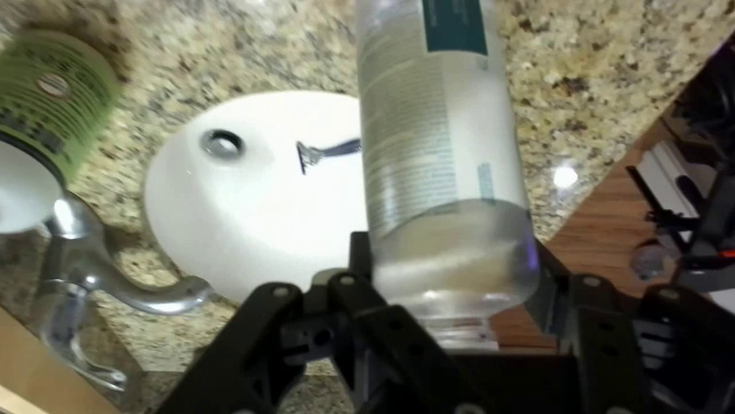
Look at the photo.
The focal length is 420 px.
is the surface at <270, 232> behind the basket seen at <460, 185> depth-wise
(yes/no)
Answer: Basket not visible.
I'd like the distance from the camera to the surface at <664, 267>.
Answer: 85.2 inches.
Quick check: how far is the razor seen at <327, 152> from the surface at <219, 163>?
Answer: 4.0 inches.
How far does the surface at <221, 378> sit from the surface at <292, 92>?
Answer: 9.9 inches.
